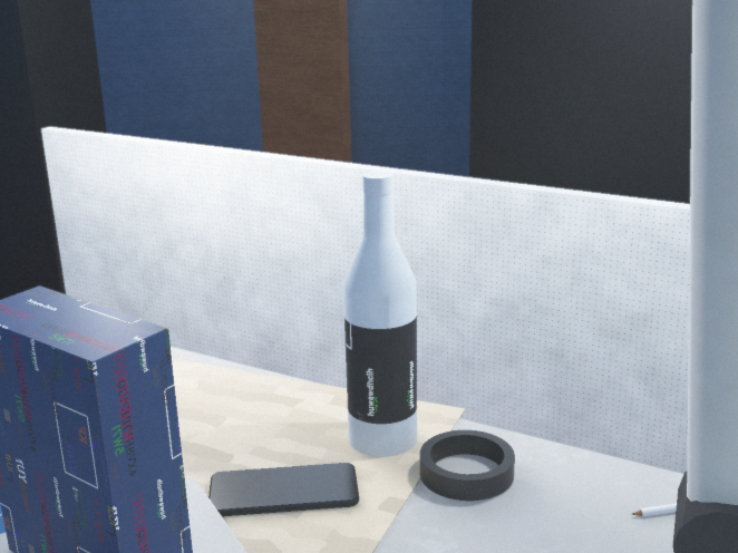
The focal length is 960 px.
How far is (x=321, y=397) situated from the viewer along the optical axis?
115.8cm

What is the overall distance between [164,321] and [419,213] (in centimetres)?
60.0

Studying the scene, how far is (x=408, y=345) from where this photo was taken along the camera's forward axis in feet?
3.268

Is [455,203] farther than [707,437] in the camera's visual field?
Yes

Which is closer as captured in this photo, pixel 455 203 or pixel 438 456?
pixel 438 456

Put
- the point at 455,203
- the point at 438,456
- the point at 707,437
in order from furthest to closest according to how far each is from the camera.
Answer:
1. the point at 455,203
2. the point at 438,456
3. the point at 707,437

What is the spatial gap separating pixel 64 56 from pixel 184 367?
1.285m

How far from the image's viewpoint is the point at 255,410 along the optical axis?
3.711 ft

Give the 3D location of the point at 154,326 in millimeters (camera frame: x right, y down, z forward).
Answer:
(-147, 34, 660)

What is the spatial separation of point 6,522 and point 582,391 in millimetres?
875

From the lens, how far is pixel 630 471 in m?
0.995

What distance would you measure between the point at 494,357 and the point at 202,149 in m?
0.593

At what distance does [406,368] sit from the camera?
39.48 inches

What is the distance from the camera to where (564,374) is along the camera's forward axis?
55.11 inches

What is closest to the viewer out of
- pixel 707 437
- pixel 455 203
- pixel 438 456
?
pixel 707 437

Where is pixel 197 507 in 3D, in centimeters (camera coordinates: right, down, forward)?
(-14.4, 19.5, 81.3)

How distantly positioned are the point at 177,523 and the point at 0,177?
1850mm

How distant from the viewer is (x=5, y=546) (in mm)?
769

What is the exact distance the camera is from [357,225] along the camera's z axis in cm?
149.7

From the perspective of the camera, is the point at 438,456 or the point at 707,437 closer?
the point at 707,437

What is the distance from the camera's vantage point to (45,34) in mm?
2199

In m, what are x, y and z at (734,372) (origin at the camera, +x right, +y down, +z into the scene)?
(0.241, 0.064, 0.633)

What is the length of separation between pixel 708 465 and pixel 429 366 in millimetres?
863
